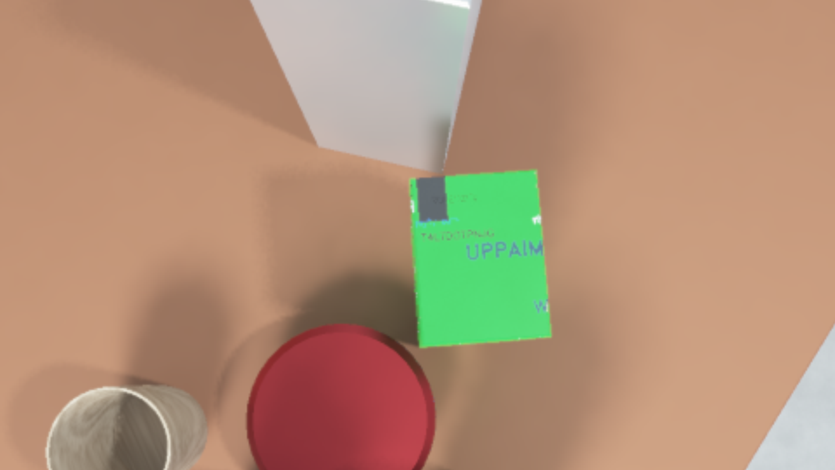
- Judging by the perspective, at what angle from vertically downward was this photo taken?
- About 10 deg
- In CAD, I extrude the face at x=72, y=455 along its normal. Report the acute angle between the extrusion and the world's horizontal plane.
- About 1 deg
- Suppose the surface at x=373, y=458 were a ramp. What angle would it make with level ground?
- About 0 deg
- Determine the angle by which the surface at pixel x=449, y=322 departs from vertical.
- About 90 deg
